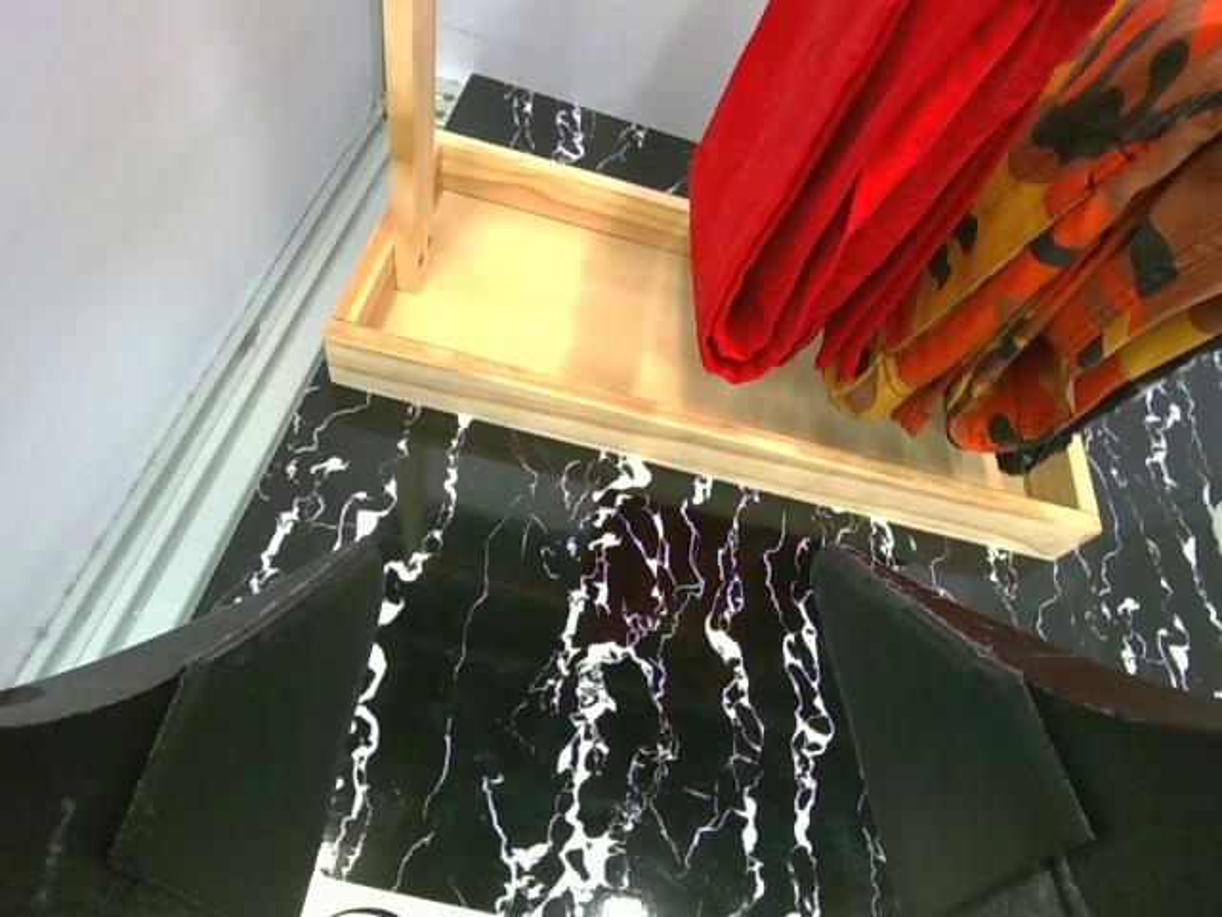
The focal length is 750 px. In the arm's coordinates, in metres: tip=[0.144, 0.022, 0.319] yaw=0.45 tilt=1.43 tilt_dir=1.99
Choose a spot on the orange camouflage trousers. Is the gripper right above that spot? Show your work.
Orange camouflage trousers: at (1075, 281)
Going straight down, the gripper lands at: (491, 794)
Gap right in the image ≈ 0.237 m
Gap up in the image ≈ 0.198 m
Image right, in the arm's axes = (cos(yaw), sin(yaw)) = (cos(0.45), sin(0.45)) = (0.900, 0.435)
Image up, in the arm's axes = (-sin(yaw), cos(yaw)) = (-0.435, 0.900)
Move = gap right * image right + gap up * image up = 0.237 * (0.900, 0.435) + 0.198 * (-0.435, 0.900) = (0.127, 0.281) m
Target = tip + move = (0.144, 0.022) + (0.127, 0.281) = (0.271, 0.303) m
Distance to move = sqrt(0.127^2 + 0.281^2) = 0.308 m
Lined up (within 0.02 m)? 0.308 >= 0.02, so no
